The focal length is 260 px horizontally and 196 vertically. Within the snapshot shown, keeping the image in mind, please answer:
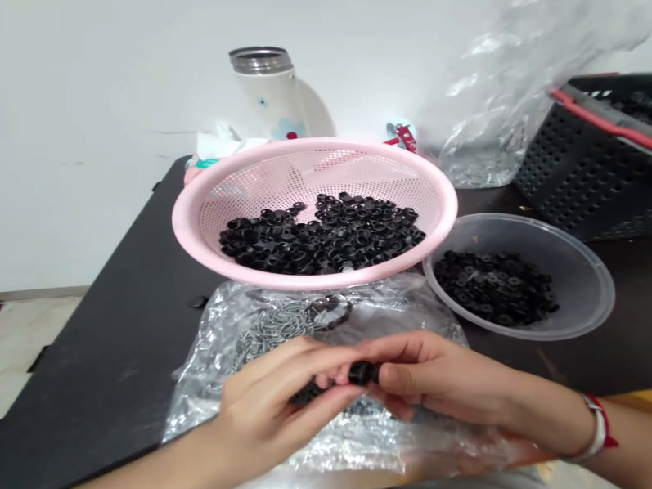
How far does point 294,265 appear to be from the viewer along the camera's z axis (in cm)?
27.4

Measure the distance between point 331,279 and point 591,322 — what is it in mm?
215

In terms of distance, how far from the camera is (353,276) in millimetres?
209

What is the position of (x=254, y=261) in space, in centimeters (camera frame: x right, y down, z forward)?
(-6.9, 2.2, 28.0)

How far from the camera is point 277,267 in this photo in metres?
0.264

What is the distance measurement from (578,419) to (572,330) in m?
0.075

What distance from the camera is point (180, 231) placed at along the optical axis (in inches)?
10.48

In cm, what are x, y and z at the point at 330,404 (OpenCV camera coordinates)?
(0.4, 12.6, 15.3)

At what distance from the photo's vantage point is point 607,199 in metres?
0.230

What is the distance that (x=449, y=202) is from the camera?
25.1cm

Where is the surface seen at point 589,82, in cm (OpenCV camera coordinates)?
(33.5, -27.7, 27.1)

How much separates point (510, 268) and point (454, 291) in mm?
87

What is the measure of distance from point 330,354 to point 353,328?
0.116m

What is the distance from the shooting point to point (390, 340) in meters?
0.179

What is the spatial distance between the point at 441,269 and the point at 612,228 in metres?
0.232

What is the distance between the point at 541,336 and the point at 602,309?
0.218 ft

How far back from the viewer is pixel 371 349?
173mm

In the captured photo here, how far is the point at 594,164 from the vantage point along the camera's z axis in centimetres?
23.3
